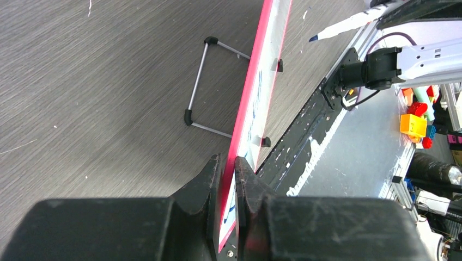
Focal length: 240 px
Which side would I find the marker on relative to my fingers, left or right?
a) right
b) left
a
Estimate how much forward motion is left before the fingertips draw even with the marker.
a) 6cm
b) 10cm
b
